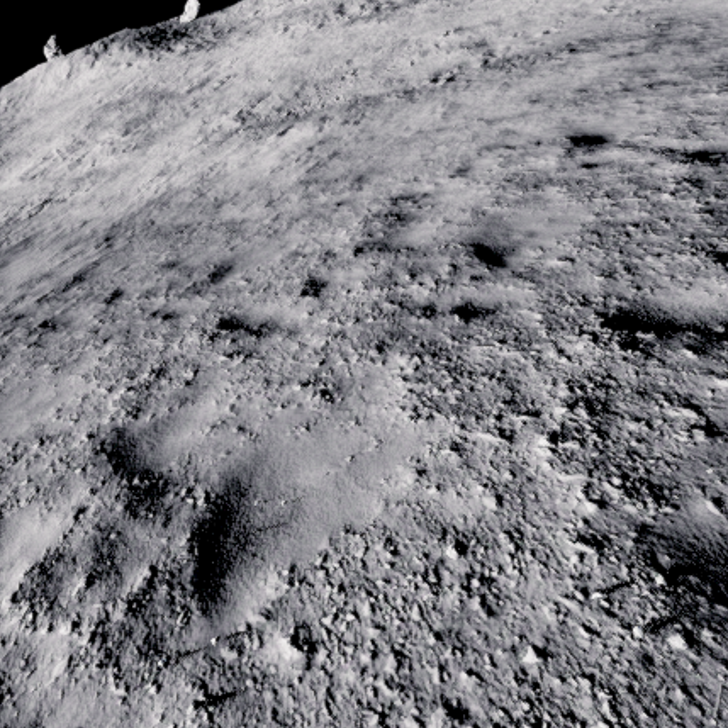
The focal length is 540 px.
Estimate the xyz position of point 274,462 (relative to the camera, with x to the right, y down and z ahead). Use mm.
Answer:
(-595, 664, 3536)

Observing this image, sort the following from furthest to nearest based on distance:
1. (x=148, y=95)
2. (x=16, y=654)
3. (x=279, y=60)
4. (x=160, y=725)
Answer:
(x=148, y=95) → (x=279, y=60) → (x=16, y=654) → (x=160, y=725)

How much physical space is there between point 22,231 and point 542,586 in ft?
72.0

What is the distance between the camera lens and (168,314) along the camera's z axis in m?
7.12

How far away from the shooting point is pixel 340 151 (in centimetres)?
1412

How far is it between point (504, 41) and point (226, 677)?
848 inches

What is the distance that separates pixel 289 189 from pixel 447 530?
10.8m

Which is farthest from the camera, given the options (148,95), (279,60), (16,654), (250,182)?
(148,95)

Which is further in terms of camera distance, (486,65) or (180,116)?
(180,116)

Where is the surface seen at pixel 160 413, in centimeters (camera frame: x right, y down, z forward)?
(-176, 45, 468)

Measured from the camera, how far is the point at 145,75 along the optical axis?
53.2m

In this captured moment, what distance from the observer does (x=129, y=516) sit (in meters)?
3.45

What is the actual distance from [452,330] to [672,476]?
7.39ft

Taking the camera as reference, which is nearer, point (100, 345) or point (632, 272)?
point (632, 272)

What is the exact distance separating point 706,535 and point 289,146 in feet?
55.1

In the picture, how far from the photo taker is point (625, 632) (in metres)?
1.90

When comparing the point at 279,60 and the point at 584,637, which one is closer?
the point at 584,637

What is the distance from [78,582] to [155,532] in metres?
0.49

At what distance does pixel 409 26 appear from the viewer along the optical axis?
28.0 metres

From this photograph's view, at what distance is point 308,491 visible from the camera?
3.17 m

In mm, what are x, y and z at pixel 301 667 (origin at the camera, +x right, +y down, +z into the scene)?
(-265, 1280, 2136)

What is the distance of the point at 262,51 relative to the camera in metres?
40.2

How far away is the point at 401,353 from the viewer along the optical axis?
14.3 feet
